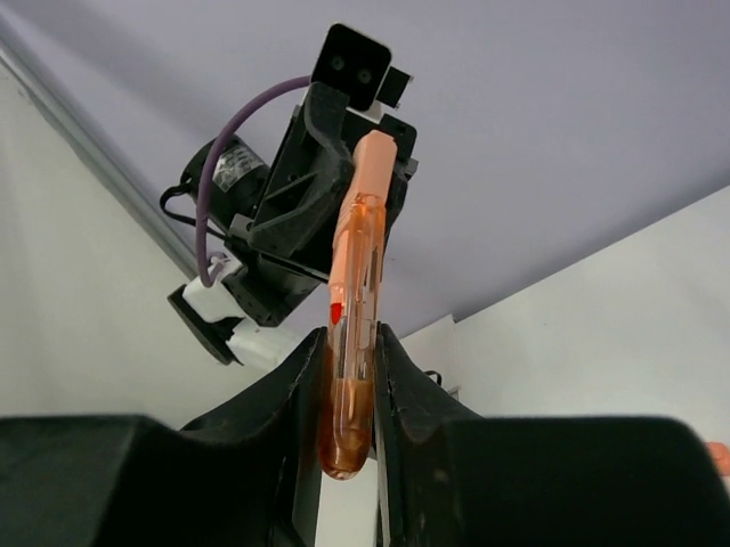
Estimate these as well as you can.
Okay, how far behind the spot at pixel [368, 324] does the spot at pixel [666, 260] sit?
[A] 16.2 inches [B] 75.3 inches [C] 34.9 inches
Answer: A
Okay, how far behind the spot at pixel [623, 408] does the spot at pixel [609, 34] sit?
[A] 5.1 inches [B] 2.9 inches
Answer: A
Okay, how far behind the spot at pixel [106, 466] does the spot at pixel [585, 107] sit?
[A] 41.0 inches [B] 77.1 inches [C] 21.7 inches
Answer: C
